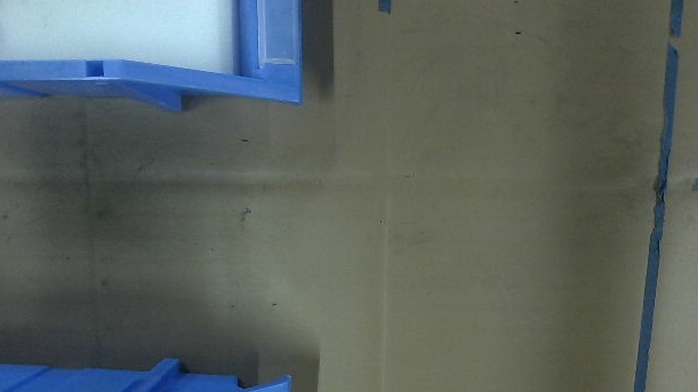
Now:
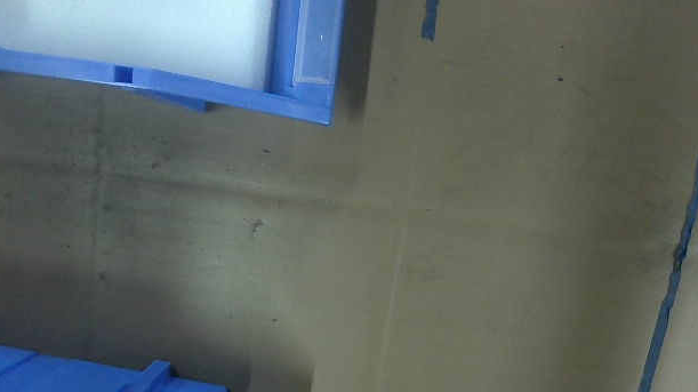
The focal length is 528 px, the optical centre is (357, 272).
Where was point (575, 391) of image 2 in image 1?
[578, 336]
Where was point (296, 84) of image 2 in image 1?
[262, 65]
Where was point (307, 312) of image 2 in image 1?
[305, 292]
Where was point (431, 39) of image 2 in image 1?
[388, 11]
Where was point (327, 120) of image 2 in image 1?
[297, 98]
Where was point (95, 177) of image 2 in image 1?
[85, 188]
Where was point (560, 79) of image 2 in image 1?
[518, 32]
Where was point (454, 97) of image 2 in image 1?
[418, 64]
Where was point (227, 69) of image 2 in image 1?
[198, 65]
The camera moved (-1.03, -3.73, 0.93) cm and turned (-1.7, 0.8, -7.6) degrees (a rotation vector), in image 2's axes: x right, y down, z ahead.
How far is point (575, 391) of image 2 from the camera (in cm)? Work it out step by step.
Match in image 1: (578, 336)
Lens distortion: small
Corrected for the turn = (578, 336) rotated by (1.7, -0.8, 7.6) degrees = (559, 348)
Shift in y = 348 - 391 = -43 px
Pixels from centre = 348 - 272 = 76 px
Depth = (focal length × move down - pixels from centre × move ahead) / shift = (528 × (-3.73) - 76 × 0.93) / (-43) = (-1969.44 - 70.68) / (-43) = -2040.12 / (-43) = 47.4 cm
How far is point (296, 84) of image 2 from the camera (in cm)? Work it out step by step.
Match in image 1: (262, 65)
Lens distortion: small
Corrected for the turn = (262, 65) rotated by (1.7, -0.8, 7.6) degrees = (283, 35)
Shift in y = 35 - 84 = -49 px
Pixels from centre = 35 - 272 = -237 px
Depth = (focal length × move down - pixels from centre × move ahead) / shift = (528 × (-3.73) - (-237) × 0.93) / (-49) = (-1969.44 - (-220.41)) / (-49) = -1749.03 / (-49) = 35.7 cm
